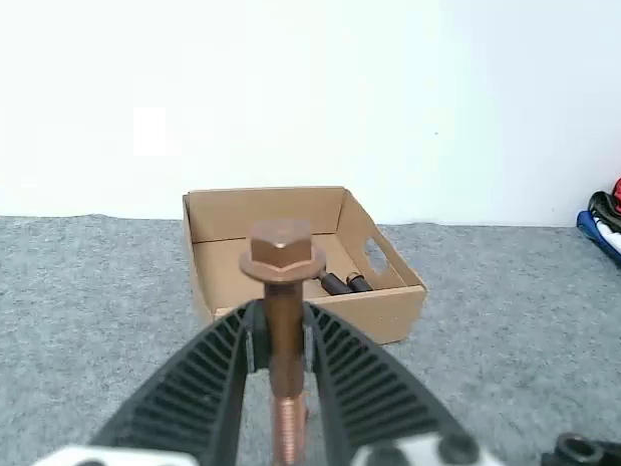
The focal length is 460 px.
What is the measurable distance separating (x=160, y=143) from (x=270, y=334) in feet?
1.434

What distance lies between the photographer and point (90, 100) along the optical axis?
1.528 ft

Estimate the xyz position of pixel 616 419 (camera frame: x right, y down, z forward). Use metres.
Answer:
(0.282, 0.172, 0.426)

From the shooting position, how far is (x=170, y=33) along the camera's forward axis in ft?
1.435

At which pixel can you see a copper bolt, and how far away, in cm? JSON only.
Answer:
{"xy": [282, 255], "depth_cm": 11.4}

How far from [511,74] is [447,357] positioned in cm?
34.1

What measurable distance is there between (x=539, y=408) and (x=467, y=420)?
0.083 meters

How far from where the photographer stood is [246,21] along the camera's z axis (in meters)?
0.444

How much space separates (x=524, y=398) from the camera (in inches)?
15.84

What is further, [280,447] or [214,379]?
[280,447]

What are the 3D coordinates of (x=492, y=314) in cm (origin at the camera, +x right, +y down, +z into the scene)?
(18.2, 8.2, 46.4)

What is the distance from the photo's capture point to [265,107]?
51.1 centimetres

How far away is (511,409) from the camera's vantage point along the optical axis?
1.272ft

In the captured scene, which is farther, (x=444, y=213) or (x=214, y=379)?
(x=444, y=213)

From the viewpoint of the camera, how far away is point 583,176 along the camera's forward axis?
0.668 m

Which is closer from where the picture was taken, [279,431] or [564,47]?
[279,431]

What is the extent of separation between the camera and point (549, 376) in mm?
432

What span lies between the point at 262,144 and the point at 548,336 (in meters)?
0.372
